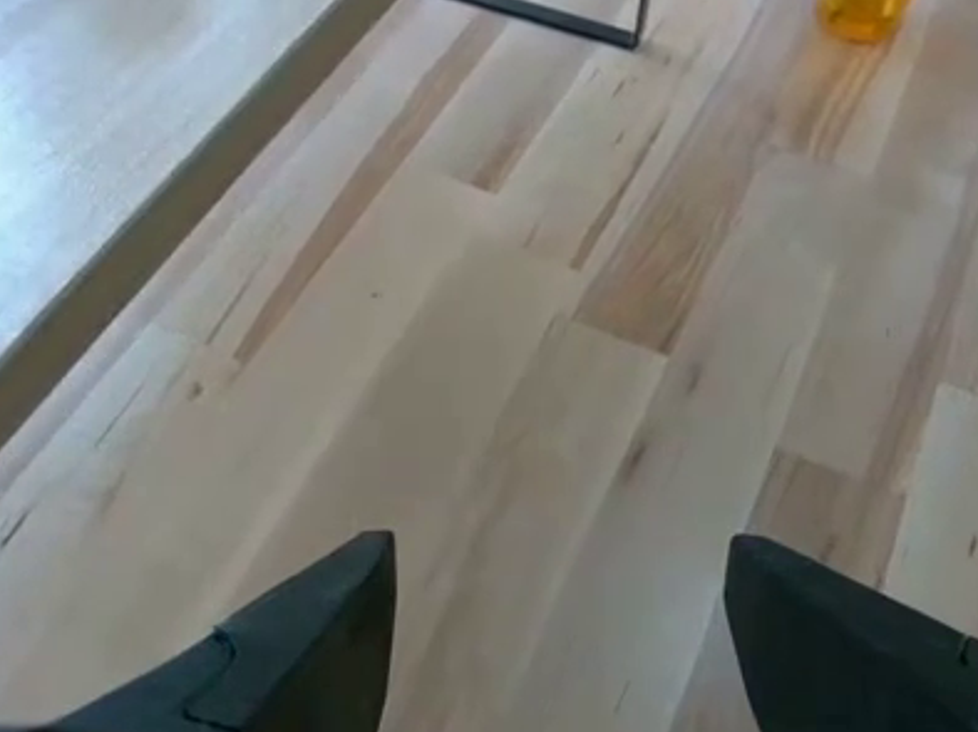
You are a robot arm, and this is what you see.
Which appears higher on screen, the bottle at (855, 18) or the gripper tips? the bottle at (855, 18)
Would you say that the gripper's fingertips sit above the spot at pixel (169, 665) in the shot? yes
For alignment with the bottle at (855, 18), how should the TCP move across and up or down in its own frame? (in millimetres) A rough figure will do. right by 150 mm and up by 110 mm
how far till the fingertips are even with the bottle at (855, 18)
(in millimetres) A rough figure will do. approximately 314 mm
